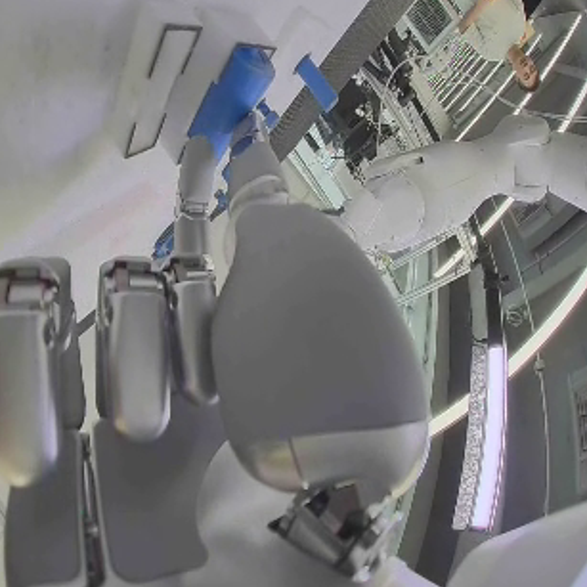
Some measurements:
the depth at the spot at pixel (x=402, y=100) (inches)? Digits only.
26.3
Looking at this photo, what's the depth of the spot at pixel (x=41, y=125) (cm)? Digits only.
5.3
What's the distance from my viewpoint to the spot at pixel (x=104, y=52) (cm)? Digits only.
5.6
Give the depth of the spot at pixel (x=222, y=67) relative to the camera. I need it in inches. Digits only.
3.7
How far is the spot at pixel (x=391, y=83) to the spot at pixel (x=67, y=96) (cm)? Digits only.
82.9
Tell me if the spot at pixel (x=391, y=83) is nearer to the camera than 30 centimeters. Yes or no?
No
